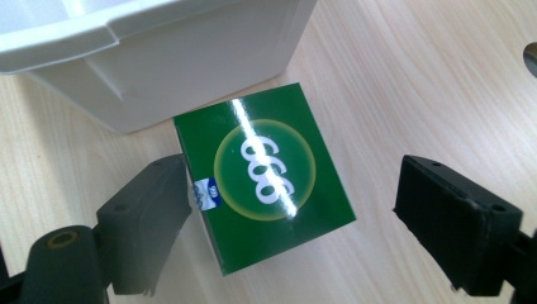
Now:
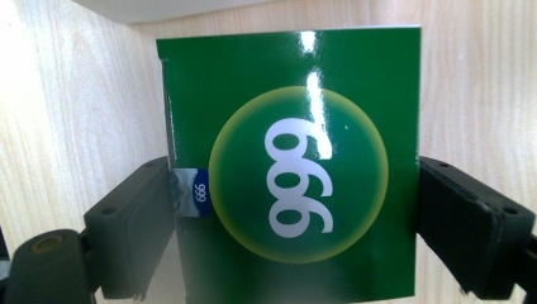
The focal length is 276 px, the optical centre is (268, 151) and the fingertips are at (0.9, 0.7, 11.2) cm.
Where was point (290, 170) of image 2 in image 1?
[260, 164]
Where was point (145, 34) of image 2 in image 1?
[140, 138]
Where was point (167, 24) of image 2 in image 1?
[156, 127]
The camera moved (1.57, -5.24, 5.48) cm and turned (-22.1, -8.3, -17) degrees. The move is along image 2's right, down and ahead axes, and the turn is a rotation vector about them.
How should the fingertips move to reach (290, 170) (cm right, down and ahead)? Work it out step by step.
Same point in image 1: (260, 164)
Lens distortion: small
Corrected for the turn = (260, 164) rotated by (22.1, 8.3, 17) degrees = (314, 58)
Parallax in y = 58 − 170 = -112 px
Pixels from centre = 58 − 151 = -93 px
Depth = (focal length × move down − pixels from centre × move ahead) ÷ parallax = (276 × (-5.24) − (-93) × 5.48) ÷ (-112) = (-1446.24 − (-509.64)) ÷ (-112) = -936.6 ÷ (-112) = 8.4 cm
Right of the camera = (x − centre x) × depth ÷ focal length = (290 − 268) × 8.4 ÷ 276 = 0.7 cm
Down from the camera = (y − centre y) × depth ÷ focal length = (170 − 151) × 8.4 ÷ 276 = 0.6 cm
Offset = (right, down, depth) − fingertips = (0.7, 0.6, 8.4) − (0.9, 0.7, 11.2) = (-0.2, -0.1, -2.8) cm
Would the fingertips close on that exact spot? maybe
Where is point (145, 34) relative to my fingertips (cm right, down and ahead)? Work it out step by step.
Same point in image 1: (140, 138)
Lens distortion: small
Corrected for the turn = (140, 138) rotated by (22.1, 8.3, 17) degrees = (200, -6)
Parallax in x = 200 − 145 = 55 px
Pixels from centre = 200 − 268 = -68 px
Depth = (focal length × move right − pixels from centre × move ahead) ÷ parallax = (276 × 1.57 − (-68) × 5.48) ÷ 55 = (433.32 − (-372.64)) ÷ 55 = 805.96 ÷ 55 = 14.7 cm
Right of the camera = (x − centre x) × depth ÷ focal length = (145 − 268) × 14.7 ÷ 276 = -6.6 cm
Down from the camera = (y − centre y) × depth ÷ focal length = (34 − 151) × 14.7 ÷ 276 = -6.2 cm
Offset = (right, down, depth) − fingertips = (-6.6, -6.2, 14.7) − (0.9, 0.7, 11.2) = (-7.5, -6.9, 3.5) cm
Would the fingertips close on that exact spot? no
